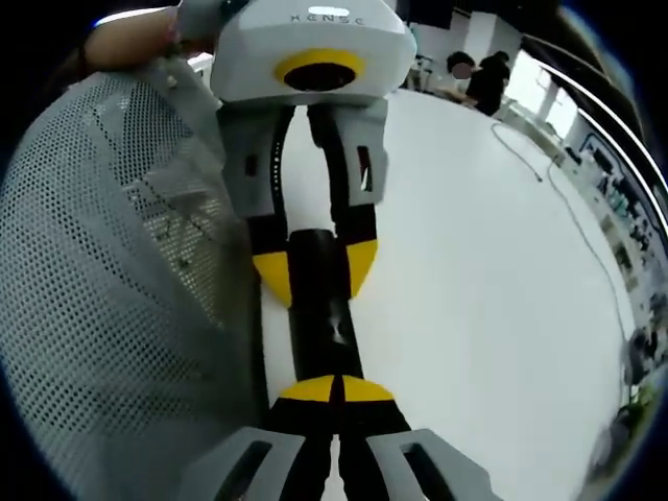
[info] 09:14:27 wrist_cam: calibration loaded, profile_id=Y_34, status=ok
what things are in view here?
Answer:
there's a white table, a grey mesh basket, a black cylindrical object, grippers with yellow and black tips, a cable, and some people and windows in the background.
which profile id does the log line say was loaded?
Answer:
the profile id is Y_34.
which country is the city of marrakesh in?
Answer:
morocco
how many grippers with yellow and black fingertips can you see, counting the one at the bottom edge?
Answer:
there are two, one at the top and one at the bottom edge.
Estimate depth: the spot at x=321, y=313.
Answer:
The depth is 14.3 cm.
Estimate the camera's range to the surface at x=268, y=162.
Answer:
I'd say 10.1 cm.
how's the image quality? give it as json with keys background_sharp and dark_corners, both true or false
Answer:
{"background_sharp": false, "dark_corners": true}
